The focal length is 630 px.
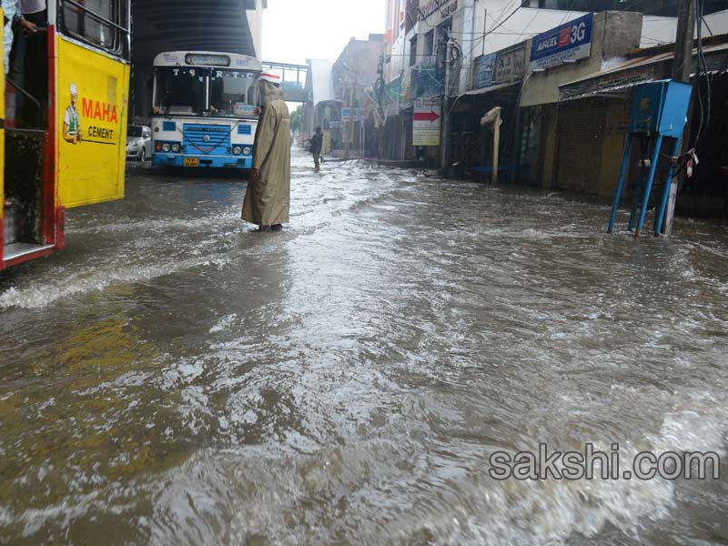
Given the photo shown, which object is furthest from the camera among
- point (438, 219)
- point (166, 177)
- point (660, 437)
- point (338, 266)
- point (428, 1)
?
point (428, 1)

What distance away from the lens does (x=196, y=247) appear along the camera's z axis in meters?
6.67

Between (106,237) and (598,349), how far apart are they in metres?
5.63

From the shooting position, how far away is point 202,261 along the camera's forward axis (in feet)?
19.3

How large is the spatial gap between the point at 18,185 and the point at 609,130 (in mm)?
13799

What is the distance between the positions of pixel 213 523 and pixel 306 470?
0.40 metres

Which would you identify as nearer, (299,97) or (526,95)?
(526,95)

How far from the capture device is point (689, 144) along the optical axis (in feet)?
41.4

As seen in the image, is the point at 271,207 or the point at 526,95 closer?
the point at 271,207

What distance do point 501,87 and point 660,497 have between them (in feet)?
66.3

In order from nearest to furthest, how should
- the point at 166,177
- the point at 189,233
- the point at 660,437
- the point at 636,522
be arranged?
the point at 636,522
the point at 660,437
the point at 189,233
the point at 166,177

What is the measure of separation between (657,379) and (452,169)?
72.6ft

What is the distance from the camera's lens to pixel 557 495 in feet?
7.04

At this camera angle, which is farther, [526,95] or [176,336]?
[526,95]

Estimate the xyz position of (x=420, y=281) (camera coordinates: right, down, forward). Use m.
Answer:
(0.48, 0.07, 5.32)

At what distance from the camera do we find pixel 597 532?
1.97 m

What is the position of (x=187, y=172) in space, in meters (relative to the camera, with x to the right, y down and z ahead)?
(-5.06, -2.87, 18.10)

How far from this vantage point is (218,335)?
365 cm

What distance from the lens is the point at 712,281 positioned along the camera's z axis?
18.7ft

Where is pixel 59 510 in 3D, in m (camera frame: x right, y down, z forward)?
(-0.92, 0.72, 1.91)

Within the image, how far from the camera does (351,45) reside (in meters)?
57.0

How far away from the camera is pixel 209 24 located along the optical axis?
959 inches

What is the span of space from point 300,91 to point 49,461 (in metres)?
72.9
